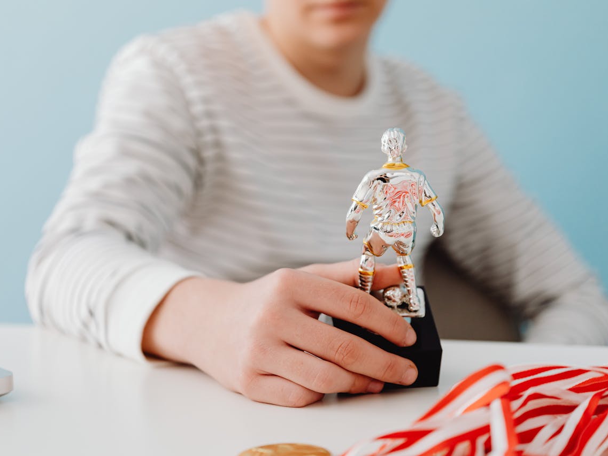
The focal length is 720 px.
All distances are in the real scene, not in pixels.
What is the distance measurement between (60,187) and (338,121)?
1.04m

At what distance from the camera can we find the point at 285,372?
479 millimetres

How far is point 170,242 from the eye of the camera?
102 cm

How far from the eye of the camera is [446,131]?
113 cm

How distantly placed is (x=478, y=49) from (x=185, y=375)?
1297 mm

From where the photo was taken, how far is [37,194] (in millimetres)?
1839

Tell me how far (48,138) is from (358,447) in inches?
66.2

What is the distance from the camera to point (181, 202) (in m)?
0.93

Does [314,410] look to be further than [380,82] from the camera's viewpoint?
No

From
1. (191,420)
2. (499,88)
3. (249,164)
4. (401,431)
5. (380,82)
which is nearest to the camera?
(401,431)

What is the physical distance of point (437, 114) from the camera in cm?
115

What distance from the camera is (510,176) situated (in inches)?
46.8

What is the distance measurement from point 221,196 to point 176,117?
124 millimetres

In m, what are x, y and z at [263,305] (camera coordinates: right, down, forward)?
(-0.03, 0.05, 0.49)

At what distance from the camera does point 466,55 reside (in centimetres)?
164

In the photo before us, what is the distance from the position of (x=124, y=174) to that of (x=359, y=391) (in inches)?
17.9

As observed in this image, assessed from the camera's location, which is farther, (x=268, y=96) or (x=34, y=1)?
(x=34, y=1)

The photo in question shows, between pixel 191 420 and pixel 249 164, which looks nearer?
pixel 191 420

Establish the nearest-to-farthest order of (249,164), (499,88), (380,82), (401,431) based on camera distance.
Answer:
(401,431) → (249,164) → (380,82) → (499,88)

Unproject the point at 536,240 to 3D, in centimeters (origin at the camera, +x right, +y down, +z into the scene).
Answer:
(37, 2, 115)

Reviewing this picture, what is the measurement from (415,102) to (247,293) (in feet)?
2.26

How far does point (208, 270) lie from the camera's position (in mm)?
977

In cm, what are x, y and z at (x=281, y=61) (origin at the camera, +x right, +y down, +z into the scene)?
(-3, -24, 104)
